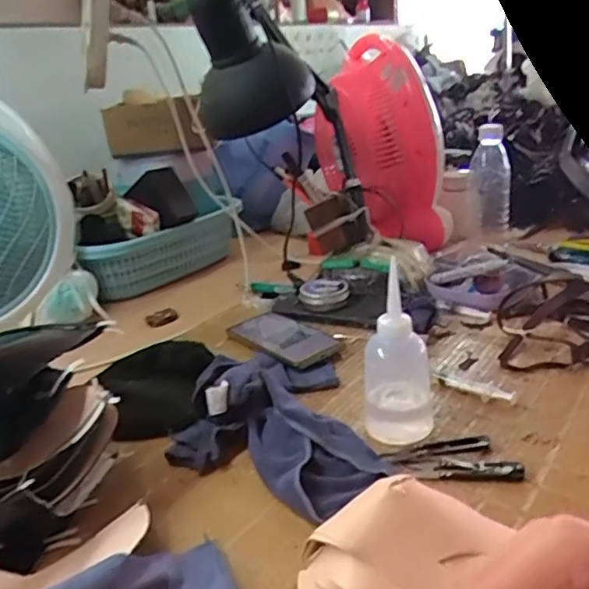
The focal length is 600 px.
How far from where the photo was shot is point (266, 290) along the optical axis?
3.108ft

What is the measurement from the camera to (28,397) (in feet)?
1.55

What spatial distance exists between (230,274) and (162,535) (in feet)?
2.07

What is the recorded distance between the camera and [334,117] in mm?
902

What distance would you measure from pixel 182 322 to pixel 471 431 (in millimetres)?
467

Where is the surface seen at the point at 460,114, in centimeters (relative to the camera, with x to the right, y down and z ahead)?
(57.3, -62.4, 208.5)

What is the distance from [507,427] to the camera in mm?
570

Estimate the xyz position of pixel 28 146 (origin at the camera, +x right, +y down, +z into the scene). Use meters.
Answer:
(-0.393, -0.219, 0.889)

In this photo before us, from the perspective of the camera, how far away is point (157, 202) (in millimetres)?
998

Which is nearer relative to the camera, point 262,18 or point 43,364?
point 43,364

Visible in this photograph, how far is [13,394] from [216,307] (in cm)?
47.4

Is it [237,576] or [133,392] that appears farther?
[133,392]

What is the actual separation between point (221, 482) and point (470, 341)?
1.175 ft

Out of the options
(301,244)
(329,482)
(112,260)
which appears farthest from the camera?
(301,244)

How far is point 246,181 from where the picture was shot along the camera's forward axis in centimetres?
129.2

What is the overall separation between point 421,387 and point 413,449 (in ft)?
0.19

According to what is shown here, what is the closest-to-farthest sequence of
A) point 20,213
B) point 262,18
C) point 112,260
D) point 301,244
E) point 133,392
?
point 133,392
point 262,18
point 20,213
point 112,260
point 301,244

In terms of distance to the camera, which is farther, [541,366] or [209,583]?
[541,366]

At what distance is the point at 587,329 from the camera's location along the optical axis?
0.73 metres

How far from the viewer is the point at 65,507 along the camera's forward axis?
47.5 cm

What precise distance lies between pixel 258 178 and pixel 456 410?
0.83 m

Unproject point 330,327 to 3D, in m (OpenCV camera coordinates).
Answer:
(0.048, 0.044, 0.802)

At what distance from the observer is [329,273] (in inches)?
35.59
